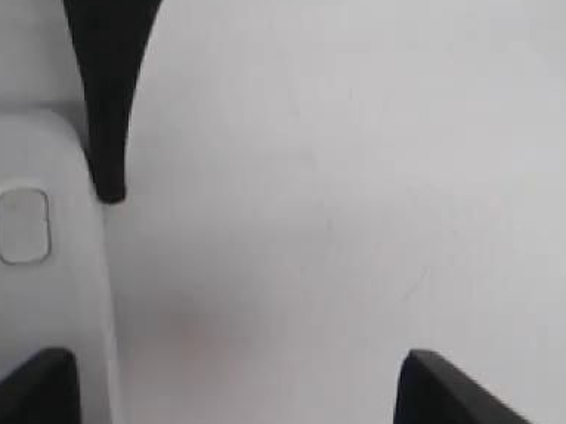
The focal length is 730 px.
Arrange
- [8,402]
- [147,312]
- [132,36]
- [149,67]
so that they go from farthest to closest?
1. [149,67]
2. [147,312]
3. [132,36]
4. [8,402]

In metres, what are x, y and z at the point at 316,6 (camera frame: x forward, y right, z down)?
(0.224, 0.010, -0.062)

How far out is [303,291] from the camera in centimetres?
19.4

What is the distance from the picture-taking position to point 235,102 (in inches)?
8.27

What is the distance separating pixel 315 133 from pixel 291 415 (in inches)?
3.11

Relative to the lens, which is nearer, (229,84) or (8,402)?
(8,402)

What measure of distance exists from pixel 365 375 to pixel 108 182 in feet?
0.269

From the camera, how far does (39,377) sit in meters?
0.100

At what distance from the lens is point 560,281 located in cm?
20.4

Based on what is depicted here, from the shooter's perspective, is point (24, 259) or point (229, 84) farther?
point (229, 84)

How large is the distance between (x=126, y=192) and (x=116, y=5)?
5.7cm

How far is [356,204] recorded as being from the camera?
20.4cm

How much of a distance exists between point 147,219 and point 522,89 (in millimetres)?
117

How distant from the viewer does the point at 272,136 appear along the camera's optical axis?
208mm

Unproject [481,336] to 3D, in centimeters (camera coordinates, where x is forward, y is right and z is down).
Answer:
(19.6, 5.2, 3.3)

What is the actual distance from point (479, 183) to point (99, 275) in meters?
0.109

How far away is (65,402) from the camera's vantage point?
0.353 ft

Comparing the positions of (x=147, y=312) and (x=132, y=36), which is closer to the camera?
(x=132, y=36)

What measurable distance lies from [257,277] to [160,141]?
0.155 feet

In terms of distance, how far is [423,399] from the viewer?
106mm

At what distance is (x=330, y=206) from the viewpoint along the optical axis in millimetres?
203

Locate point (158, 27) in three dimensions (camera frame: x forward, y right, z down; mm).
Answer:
(215, -37, -54)

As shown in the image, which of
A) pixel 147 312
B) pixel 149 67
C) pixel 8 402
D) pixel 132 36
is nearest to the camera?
pixel 8 402
